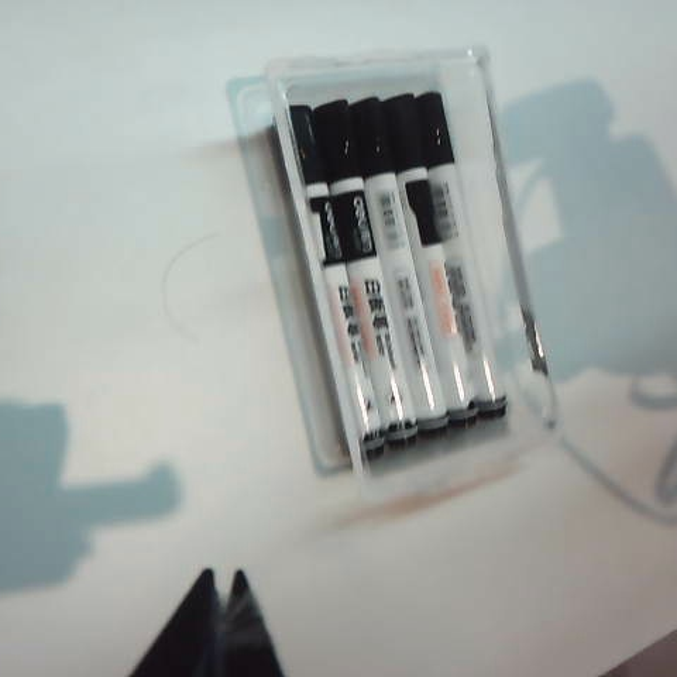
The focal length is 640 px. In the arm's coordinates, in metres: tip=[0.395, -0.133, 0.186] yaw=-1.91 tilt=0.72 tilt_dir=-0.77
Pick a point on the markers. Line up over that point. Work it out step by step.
Markers: at (392, 268)
Spot straight below the gripper: (114, 492)
Gap right in the image: about 0.102 m
Gap up in the image: about 0.090 m
Image right, in the arm's axes = (cos(yaw), sin(yaw)) = (cos(-1.91), sin(-1.91)) = (-0.333, -0.943)
Image up, in the arm's axes = (-sin(yaw), cos(yaw)) = (0.943, -0.333)
Move = gap right * image right + gap up * image up = 0.102 * (-0.333, -0.943) + 0.090 * (0.943, -0.333) = (0.051, -0.126) m
Goal = tip + move = (0.395, -0.133) + (0.051, -0.126) = (0.446, -0.259) m
Length of the move = sqrt(0.051^2 + (-0.126)^2) = 0.136 m
Lined up to begin with (within 0.02 m)? 0.136 >= 0.02, so no
